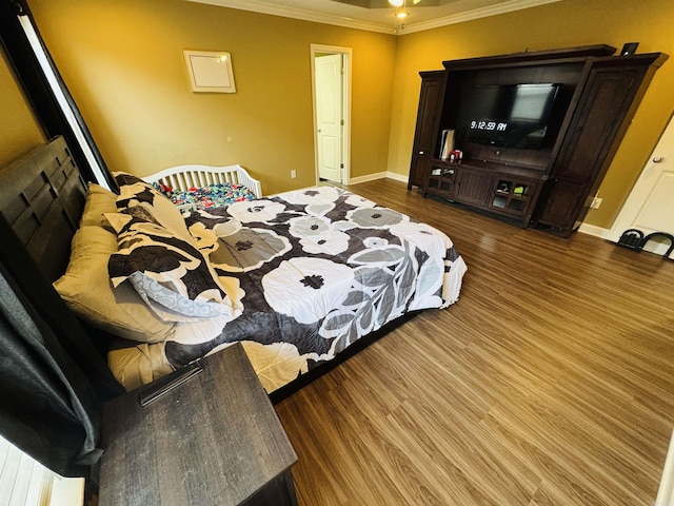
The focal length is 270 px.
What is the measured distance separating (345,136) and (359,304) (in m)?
3.83

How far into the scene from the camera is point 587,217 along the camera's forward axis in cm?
316

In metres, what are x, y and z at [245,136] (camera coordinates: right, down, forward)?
(-1.23, -1.57, 3.58)

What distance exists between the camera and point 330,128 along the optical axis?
189 inches

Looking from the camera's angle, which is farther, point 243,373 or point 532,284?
point 532,284

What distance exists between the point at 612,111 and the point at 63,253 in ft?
13.9

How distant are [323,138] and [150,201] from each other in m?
4.02

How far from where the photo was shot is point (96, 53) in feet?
8.38

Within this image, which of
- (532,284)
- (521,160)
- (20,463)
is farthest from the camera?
(521,160)

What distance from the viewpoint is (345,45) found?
3947 mm

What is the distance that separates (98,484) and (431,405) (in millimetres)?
1366

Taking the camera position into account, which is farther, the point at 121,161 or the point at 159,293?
the point at 121,161

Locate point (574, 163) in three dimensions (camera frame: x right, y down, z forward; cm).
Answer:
(257, -96, 288)

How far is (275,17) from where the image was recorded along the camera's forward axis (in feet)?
10.7

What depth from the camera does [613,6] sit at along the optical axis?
101 inches

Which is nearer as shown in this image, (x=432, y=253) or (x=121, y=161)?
(x=432, y=253)

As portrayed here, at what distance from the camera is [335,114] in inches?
180

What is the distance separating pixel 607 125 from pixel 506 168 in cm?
94

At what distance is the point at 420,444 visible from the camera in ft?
4.16

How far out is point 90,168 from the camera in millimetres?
2068

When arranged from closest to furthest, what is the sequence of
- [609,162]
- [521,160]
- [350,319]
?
[350,319] < [609,162] < [521,160]

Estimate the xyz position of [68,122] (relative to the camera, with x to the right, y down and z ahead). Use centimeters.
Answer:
(-191, -93, 190)

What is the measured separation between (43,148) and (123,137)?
2048mm
